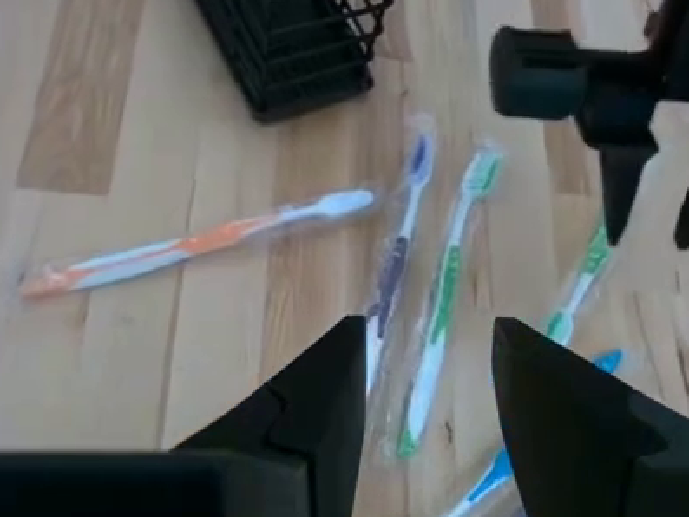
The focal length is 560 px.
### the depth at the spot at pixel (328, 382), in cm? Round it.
8 cm.

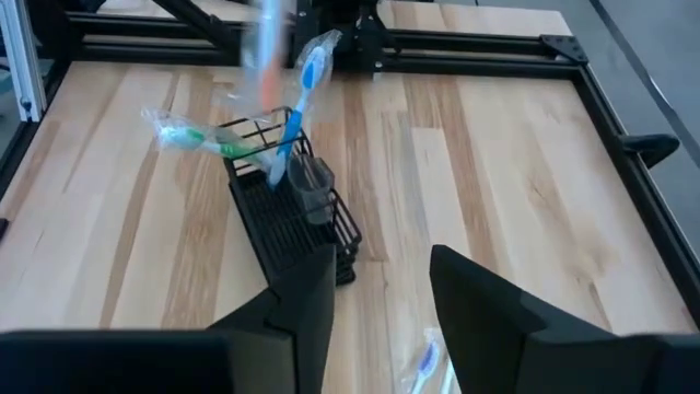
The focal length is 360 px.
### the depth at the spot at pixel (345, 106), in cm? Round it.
48 cm.

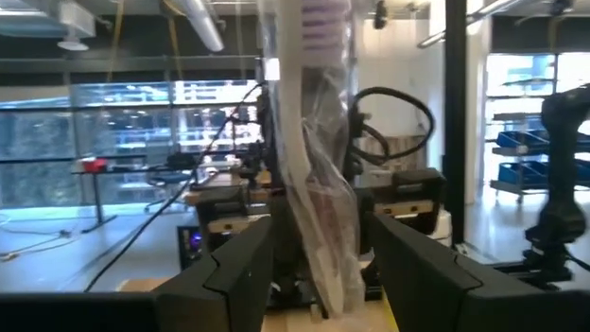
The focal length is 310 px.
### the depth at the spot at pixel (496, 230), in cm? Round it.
330 cm.

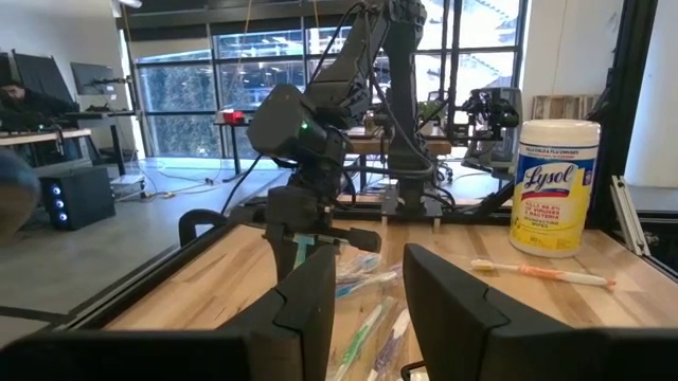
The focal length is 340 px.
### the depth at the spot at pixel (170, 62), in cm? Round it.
509 cm.

